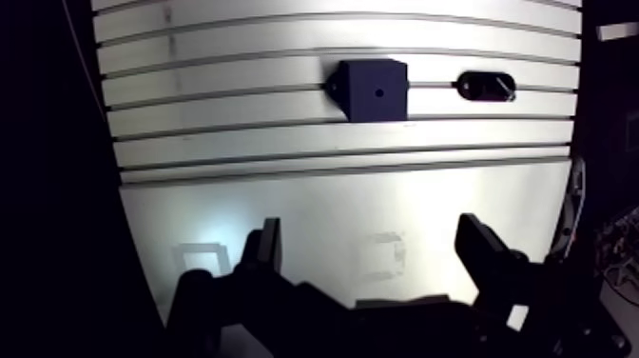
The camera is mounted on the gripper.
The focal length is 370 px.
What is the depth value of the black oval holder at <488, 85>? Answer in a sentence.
Looking through the camera, the black oval holder at <488, 85> is about 479 millimeters away.
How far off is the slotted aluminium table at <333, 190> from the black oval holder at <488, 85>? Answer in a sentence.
Taking depth into account, the black oval holder at <488, 85> and the slotted aluminium table at <333, 190> are 286 millimeters apart.
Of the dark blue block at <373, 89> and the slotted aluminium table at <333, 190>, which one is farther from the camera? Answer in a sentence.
From the camera's viewpoint, the farther of the slotted aluminium table at <333, 190> and the dark blue block at <373, 89> is the slotted aluminium table.
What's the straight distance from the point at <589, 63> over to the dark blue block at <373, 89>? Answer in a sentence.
The distance of the point at <589, 63> from the dark blue block at <373, 89> is about 1767 millimeters.
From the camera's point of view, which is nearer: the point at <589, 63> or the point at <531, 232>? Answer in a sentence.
Comparing the point at <589, 63> and the point at <531, 232>, the smaller distance from the camera belongs to the point at <531, 232>.
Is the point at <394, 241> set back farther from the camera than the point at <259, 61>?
yes
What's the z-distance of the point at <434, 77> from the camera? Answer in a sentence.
The estimated depth of the point at <434, 77> from the camera is 496 millimeters.
